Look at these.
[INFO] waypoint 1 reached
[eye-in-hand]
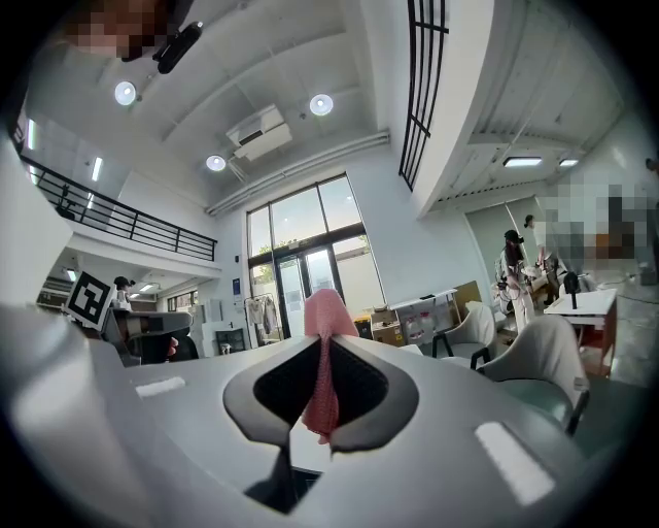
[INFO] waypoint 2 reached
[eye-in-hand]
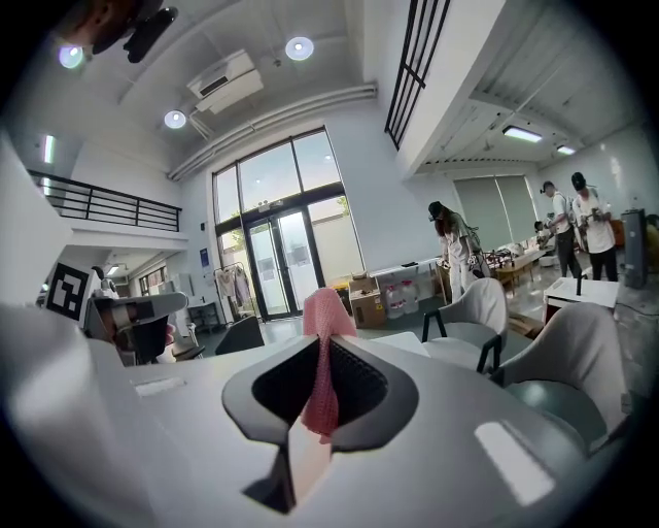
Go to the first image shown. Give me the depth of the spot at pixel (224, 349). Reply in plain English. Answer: The spot at pixel (224, 349) is at a depth of 179 cm.
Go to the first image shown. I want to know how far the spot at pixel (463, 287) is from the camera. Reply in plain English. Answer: In camera coordinates, the spot at pixel (463, 287) has a depth of 238 cm.
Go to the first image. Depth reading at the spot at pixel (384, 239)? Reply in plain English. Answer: The spot at pixel (384, 239) lies at roughly 307 cm from the camera.
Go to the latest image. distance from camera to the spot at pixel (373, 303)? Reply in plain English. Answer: The distance between the lens and the spot at pixel (373, 303) is 208 cm.
